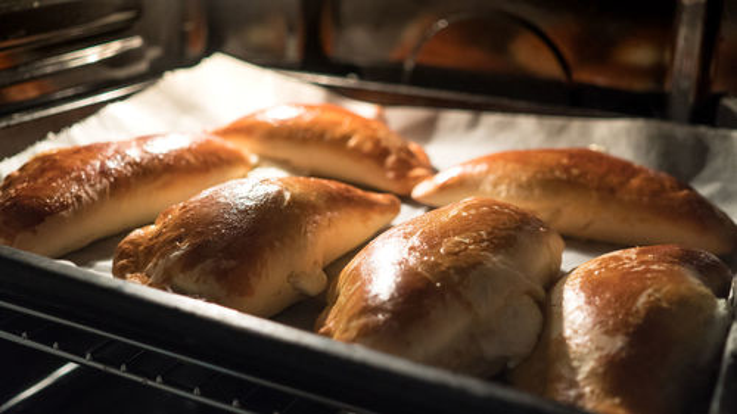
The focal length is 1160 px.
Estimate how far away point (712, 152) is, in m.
0.65
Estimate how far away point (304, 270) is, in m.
0.54
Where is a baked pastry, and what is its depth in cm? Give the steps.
Location: (254, 242)
Edge pixels: (112, 268), (398, 209)
Size in pixels = sqrt((398 - 112)^2 + (268 - 209)^2) = 292 px
Real size: about 13.5 cm
Distance from the camera = focal length * real size / size in pixels = 1160 * 13.5 / 292 = 53.6 cm
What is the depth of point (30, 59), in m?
0.65
